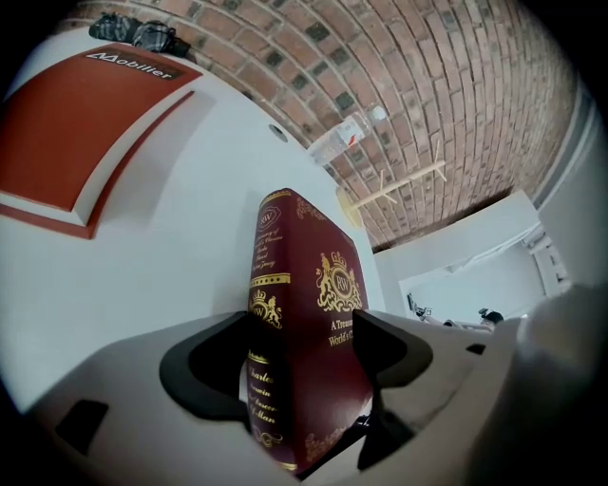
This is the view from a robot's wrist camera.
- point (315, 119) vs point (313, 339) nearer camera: point (313, 339)
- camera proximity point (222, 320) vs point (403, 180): point (222, 320)
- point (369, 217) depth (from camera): 28.6 inches
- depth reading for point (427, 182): 19.7 inches
